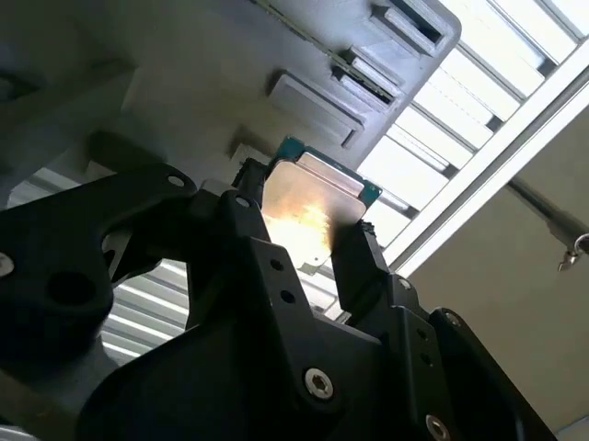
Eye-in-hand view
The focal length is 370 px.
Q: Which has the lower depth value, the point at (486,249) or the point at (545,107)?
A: The point at (545,107)
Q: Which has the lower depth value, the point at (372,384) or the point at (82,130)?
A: The point at (372,384)
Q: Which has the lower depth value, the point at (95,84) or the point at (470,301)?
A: The point at (95,84)
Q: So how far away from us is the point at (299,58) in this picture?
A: Approx. 0.203 metres
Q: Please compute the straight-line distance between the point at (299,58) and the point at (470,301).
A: Approx. 1.478 metres
